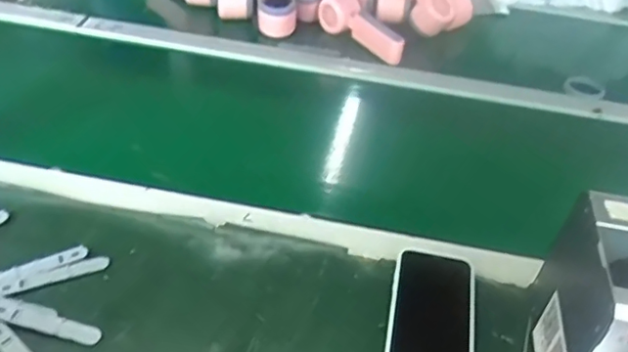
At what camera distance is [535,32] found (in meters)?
1.110

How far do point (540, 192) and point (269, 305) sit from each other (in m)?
0.677

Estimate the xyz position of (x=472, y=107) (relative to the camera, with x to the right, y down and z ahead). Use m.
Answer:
(0.237, -0.103, 0.877)

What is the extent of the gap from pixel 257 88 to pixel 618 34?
681 mm

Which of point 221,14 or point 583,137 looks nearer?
point 583,137

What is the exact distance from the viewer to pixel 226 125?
3.369ft

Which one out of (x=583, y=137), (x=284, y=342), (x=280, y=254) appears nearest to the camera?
(x=284, y=342)

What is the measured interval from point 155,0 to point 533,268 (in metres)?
0.797

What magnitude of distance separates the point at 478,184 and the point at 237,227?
633mm

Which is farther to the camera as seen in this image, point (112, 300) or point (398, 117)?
point (398, 117)

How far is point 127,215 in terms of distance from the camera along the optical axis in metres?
0.584

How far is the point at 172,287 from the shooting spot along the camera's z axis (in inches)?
20.84

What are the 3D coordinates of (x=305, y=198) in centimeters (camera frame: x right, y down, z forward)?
(-1.6, 4.6, 116.5)

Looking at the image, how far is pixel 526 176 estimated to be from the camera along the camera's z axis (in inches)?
39.51

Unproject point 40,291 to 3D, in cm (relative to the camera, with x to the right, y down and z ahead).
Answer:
(-23.9, 10.2, 52.0)

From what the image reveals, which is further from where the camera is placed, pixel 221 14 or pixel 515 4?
pixel 515 4

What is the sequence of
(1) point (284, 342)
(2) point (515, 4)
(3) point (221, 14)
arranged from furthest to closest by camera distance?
1. (2) point (515, 4)
2. (3) point (221, 14)
3. (1) point (284, 342)

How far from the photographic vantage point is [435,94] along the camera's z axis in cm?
87.4

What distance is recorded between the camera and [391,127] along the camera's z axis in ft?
3.340

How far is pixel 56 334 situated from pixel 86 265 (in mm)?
75

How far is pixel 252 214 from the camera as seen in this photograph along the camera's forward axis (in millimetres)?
615

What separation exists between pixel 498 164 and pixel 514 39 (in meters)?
0.276

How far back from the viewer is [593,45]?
3.614 ft
